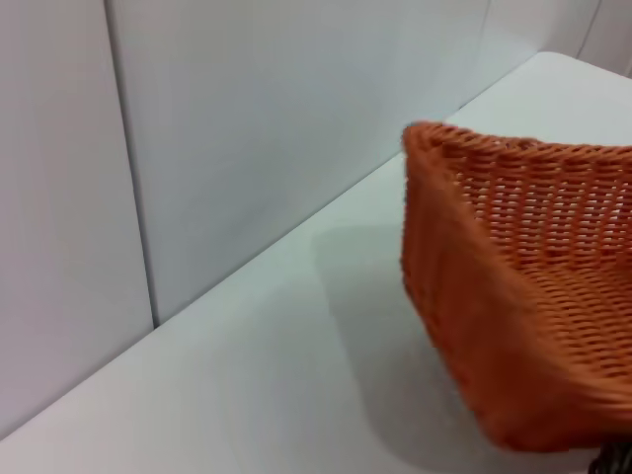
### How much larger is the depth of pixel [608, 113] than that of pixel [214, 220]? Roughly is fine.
264 mm

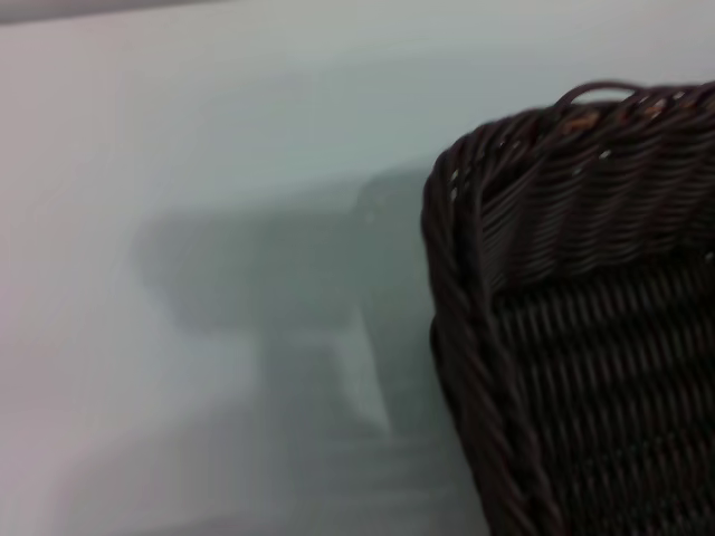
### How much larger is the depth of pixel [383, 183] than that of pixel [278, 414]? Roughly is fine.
42 mm

